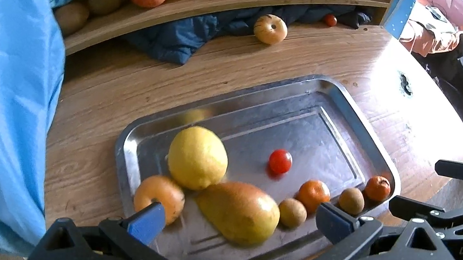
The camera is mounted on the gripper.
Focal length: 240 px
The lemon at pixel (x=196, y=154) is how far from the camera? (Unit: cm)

Estimated at 20.1 centimetres.

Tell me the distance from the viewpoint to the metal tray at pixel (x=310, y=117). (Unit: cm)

Looks like 29.1 centimetres.

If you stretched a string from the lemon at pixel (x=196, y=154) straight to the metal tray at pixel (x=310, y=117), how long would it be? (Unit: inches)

Around 6.3 inches.

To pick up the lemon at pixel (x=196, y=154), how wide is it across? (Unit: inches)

About 2.2 inches, judging by the image.

